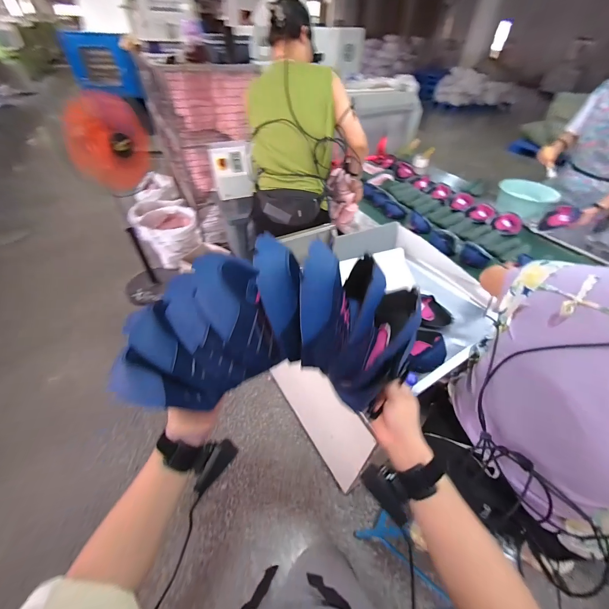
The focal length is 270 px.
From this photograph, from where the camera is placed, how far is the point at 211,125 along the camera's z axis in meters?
2.024

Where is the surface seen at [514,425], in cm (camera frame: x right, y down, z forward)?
(44.1, 25.4, 57.1)

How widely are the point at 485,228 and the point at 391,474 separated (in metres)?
1.593

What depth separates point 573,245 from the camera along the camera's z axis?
1493 mm

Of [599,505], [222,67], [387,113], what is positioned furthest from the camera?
[387,113]

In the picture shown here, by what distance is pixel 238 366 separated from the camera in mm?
352

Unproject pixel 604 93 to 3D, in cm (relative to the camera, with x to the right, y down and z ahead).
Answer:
(155.0, -108.9, 140.7)

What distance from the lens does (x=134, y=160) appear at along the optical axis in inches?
60.38

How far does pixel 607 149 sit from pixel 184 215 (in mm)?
2874

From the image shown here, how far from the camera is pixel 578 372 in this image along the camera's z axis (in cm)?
48.9

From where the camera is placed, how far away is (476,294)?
1.100 m

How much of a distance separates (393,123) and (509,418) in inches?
92.69

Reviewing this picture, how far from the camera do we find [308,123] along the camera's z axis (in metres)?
1.095

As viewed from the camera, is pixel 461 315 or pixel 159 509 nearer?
pixel 159 509

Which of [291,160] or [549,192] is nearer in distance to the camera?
[291,160]

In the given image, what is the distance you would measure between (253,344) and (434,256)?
113.7 cm

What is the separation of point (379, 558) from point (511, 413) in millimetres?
959

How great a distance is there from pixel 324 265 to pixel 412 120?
2.568 metres

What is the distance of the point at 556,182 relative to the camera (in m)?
1.716

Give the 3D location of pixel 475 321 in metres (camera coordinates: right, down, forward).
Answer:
(0.659, 0.064, 1.051)

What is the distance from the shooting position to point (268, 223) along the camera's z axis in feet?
4.136

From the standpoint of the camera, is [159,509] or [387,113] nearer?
[159,509]

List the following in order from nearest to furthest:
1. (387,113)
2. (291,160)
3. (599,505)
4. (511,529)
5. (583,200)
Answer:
(599,505), (511,529), (291,160), (583,200), (387,113)
